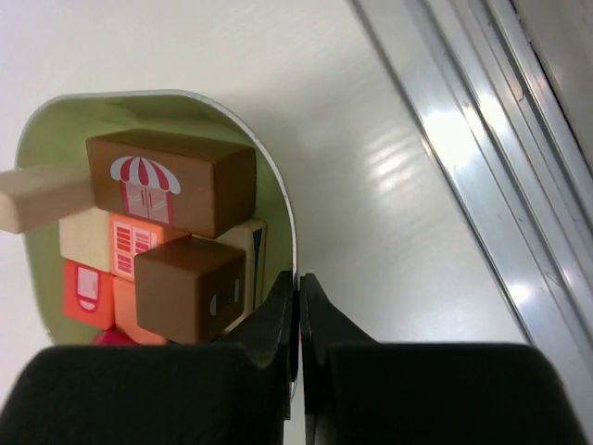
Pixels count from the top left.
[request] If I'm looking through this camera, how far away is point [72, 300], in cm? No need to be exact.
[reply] 16
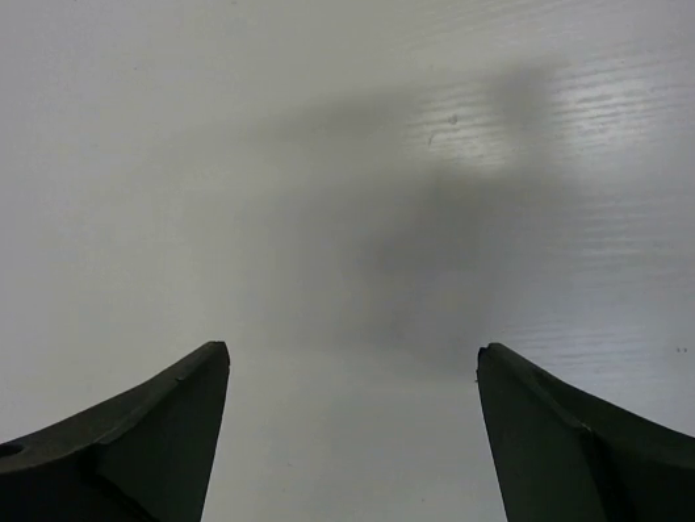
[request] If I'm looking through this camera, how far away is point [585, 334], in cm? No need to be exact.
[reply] 24
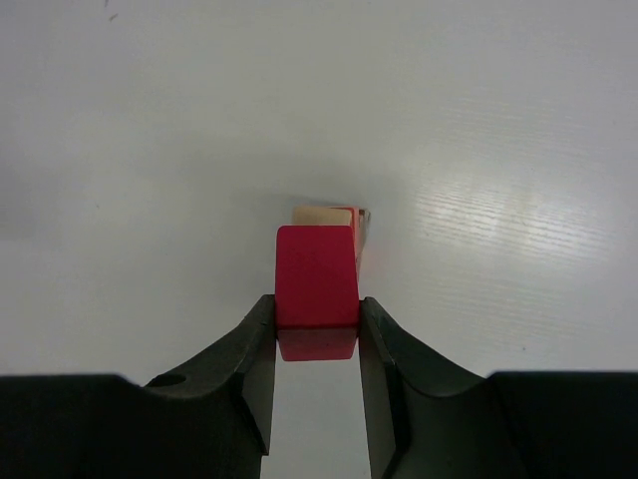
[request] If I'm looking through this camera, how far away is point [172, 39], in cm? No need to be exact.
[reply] 36
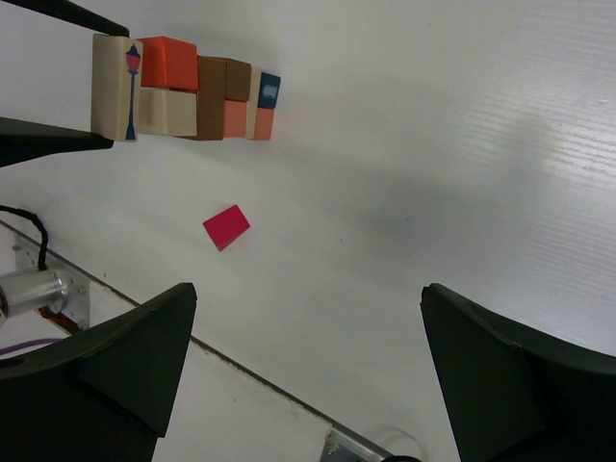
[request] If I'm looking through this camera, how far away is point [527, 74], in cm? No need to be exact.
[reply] 26
